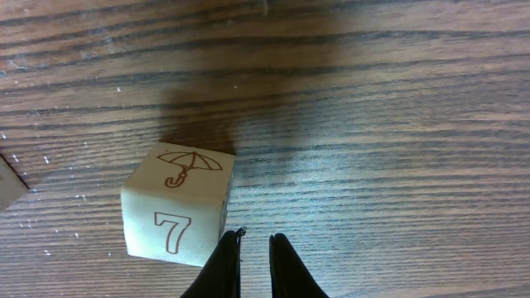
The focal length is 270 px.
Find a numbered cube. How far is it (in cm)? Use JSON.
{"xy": [176, 205], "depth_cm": 8.0}
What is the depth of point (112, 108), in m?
0.098
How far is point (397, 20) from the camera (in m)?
0.080
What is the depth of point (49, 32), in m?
0.086
